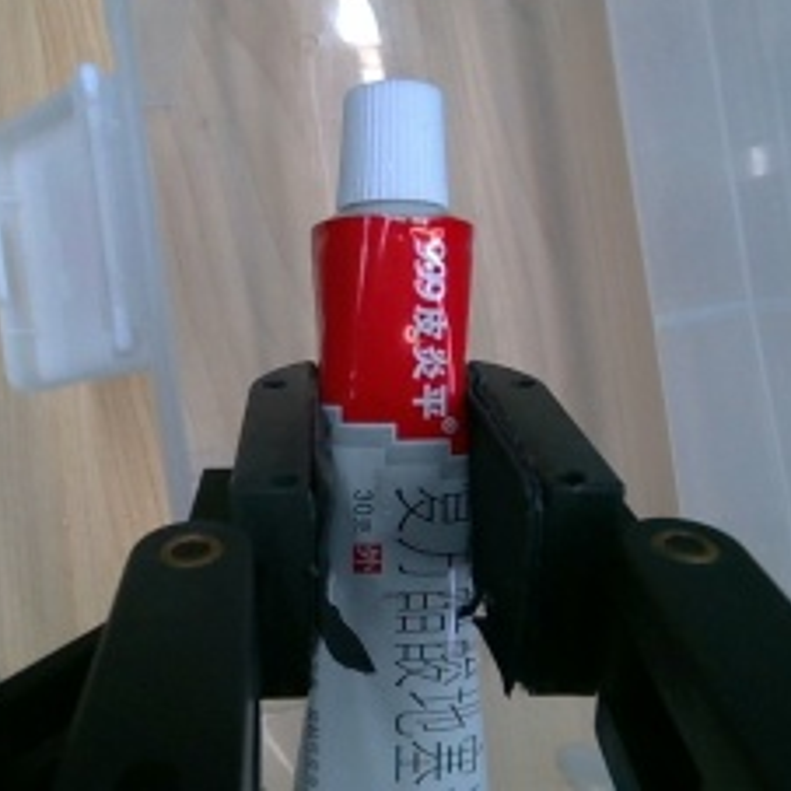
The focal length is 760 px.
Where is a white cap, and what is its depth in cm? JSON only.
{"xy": [393, 152], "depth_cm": 9.3}
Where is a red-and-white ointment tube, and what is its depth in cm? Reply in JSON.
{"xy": [393, 729], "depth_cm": 8.7}
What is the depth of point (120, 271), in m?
0.159
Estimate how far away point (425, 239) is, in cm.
9.1
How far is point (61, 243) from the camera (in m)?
0.191
